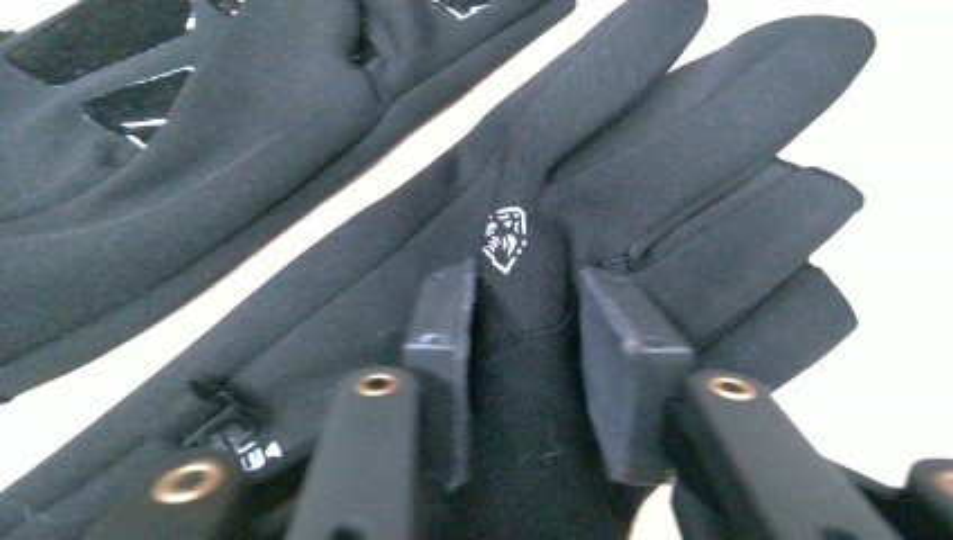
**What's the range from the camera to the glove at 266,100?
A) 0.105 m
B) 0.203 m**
A

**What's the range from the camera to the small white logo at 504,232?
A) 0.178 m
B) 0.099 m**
B

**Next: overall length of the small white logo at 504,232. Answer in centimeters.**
1.3 cm

